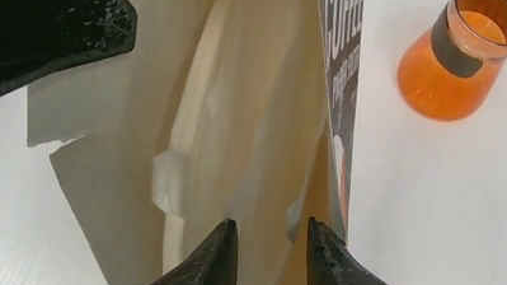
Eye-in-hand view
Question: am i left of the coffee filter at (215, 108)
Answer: no

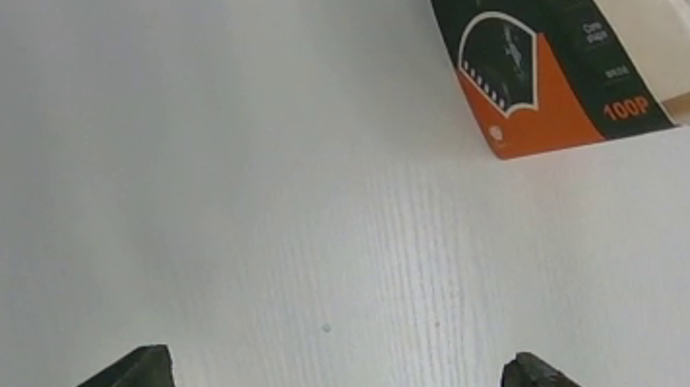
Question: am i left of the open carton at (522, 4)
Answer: yes

